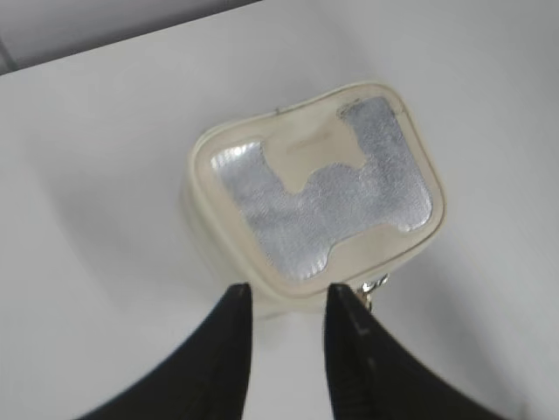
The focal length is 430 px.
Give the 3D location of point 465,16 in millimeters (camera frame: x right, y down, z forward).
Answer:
(231, -228, 545)

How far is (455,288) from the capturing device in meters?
0.439

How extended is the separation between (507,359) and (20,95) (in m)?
0.539

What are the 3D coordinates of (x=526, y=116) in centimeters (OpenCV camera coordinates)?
(29.3, -9.7, 51.8)

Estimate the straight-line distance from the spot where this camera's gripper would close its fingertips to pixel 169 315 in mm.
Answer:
291

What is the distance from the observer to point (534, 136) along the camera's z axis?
1.681 ft

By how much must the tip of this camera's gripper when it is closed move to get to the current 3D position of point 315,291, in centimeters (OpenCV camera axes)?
(1.9, 2.7, 14.9)

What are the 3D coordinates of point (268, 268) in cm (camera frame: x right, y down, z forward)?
(-0.8, 4.4, 26.8)

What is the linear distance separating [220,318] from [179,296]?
31.1 centimetres

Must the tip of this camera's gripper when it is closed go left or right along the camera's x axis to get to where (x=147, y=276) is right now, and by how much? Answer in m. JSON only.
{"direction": "left", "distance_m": 0.124}

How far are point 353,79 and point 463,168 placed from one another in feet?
0.523

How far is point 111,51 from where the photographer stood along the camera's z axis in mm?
445

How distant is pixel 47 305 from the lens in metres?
0.369

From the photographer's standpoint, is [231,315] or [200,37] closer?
[231,315]

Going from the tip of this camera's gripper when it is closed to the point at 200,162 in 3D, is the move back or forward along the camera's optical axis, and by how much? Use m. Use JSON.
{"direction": "forward", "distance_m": 0.156}

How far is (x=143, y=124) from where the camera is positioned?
1.414 feet

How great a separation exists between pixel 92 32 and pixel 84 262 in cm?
24.7

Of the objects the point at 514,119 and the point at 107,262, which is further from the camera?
the point at 514,119

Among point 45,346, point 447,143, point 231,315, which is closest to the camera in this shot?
point 231,315

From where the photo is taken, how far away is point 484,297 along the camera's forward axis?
0.442 metres

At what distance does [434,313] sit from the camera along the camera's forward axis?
428 millimetres

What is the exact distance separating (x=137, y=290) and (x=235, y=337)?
1.059ft

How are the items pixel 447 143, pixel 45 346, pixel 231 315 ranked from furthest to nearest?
pixel 447 143
pixel 45 346
pixel 231 315

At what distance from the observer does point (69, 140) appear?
0.412 metres

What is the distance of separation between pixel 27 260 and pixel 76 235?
4.3 centimetres

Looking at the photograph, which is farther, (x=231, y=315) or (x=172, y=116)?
(x=172, y=116)

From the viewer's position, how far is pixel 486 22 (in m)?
0.548
